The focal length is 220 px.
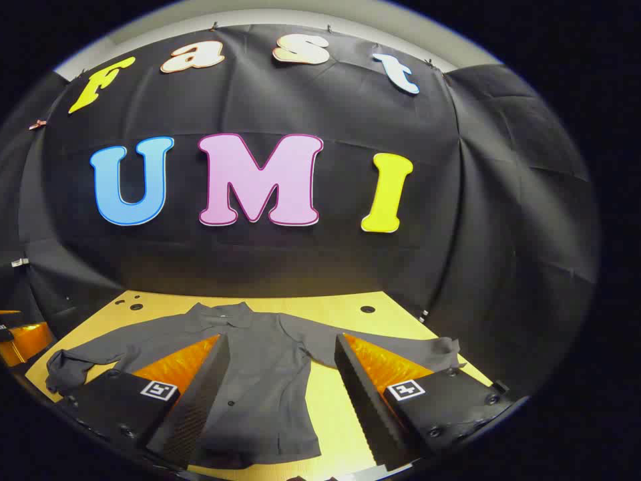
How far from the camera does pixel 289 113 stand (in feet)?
1.695

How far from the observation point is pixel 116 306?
461 mm

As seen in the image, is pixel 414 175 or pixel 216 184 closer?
pixel 216 184

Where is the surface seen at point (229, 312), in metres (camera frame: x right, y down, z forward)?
(-0.285, 0.264, 0.608)

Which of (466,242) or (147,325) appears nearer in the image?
(147,325)

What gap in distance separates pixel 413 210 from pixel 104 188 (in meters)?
1.064

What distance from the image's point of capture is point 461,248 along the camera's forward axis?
0.769m

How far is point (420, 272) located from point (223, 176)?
0.860 m

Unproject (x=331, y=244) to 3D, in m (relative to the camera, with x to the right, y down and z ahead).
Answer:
(0.038, 0.014, 0.719)

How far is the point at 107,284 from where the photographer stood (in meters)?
0.526

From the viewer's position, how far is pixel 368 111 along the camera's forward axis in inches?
22.74

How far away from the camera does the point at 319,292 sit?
807 mm

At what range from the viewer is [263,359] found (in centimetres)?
40.1

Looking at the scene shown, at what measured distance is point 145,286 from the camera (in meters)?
0.597

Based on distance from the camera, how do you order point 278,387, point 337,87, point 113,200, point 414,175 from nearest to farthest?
point 278,387
point 113,200
point 337,87
point 414,175

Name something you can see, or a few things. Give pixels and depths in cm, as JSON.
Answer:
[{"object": "shirt", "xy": [261, 381], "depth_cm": 33.8}]

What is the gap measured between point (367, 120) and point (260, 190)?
1.434 feet

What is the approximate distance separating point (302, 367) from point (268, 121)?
28.09 inches
